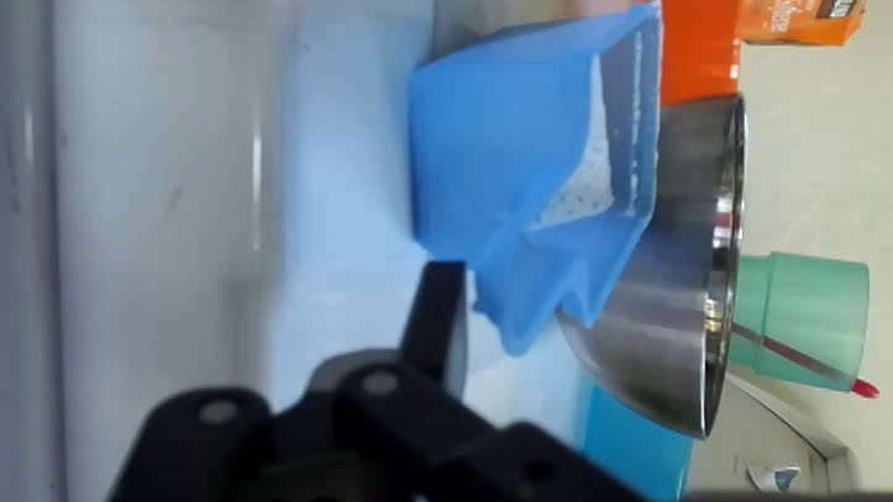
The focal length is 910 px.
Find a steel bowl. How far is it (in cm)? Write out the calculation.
Position in the image: (652, 347)
Edges: (636, 411), (672, 105)
Span in pixels = √((672 − 636)² + (411 − 105)²) = 308 px
True span ≈ 10.1 cm
Distance from the camera = focal length × true span / span in pixels = 910 × 10.1 / 308 = 29.8 cm
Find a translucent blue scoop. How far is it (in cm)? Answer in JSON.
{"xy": [531, 106], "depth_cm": 18.5}
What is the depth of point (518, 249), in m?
0.192
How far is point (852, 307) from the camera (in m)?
0.554
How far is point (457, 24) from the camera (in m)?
0.225
